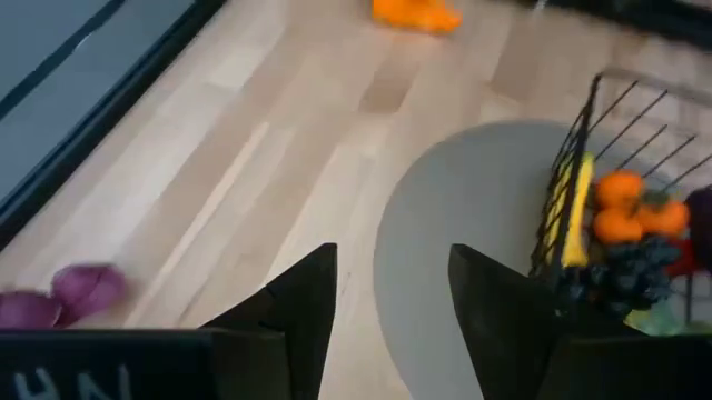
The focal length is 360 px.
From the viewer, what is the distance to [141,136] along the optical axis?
40.8 centimetres

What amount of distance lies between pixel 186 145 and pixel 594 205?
0.452 m

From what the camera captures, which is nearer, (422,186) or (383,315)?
(383,315)

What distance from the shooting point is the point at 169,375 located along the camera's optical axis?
3.6 cm

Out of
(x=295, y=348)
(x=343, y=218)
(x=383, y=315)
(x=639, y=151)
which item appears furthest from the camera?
(x=639, y=151)

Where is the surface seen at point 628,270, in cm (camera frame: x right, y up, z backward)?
(21.7, -5.4, -28.8)

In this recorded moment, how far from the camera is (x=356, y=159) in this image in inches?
15.94

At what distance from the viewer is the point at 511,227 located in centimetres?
37.6

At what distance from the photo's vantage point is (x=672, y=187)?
0.403m

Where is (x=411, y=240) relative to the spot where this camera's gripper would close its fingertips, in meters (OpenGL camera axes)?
(0.042, -0.018, -0.256)

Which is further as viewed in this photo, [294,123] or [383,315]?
[294,123]

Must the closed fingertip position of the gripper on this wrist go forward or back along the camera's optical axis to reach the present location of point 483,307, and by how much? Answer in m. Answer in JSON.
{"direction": "back", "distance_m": 0.029}

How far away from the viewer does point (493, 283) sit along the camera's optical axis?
77mm

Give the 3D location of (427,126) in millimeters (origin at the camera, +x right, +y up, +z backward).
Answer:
(81, 93, -428)

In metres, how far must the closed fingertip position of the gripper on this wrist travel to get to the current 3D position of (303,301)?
0.043

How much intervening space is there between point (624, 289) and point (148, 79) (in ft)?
1.758

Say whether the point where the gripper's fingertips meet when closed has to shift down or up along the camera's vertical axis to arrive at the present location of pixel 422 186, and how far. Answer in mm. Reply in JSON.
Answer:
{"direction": "up", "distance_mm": 39}

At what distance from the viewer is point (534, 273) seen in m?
0.350

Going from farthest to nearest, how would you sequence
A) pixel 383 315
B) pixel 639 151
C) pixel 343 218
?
1. pixel 639 151
2. pixel 343 218
3. pixel 383 315

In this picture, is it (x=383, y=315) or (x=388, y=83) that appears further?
(x=388, y=83)

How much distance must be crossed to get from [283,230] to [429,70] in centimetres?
28.0

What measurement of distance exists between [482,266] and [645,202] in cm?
35.4

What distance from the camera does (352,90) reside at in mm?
447

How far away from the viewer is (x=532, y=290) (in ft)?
0.242

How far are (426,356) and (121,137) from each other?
1.318 feet

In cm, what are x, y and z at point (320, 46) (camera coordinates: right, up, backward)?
(-5.1, 21.0, -47.6)

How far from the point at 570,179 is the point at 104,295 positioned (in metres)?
0.384
